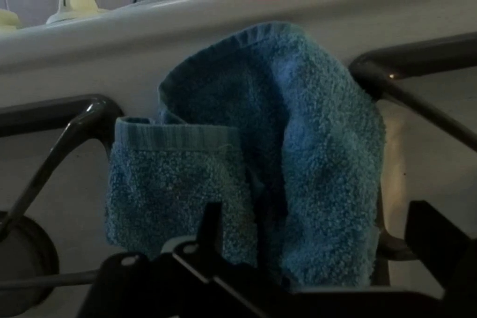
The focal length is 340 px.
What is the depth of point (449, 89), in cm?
21.8
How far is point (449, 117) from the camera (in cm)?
17.8
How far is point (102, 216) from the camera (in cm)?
26.2
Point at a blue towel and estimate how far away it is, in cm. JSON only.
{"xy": [263, 141], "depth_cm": 20.4}
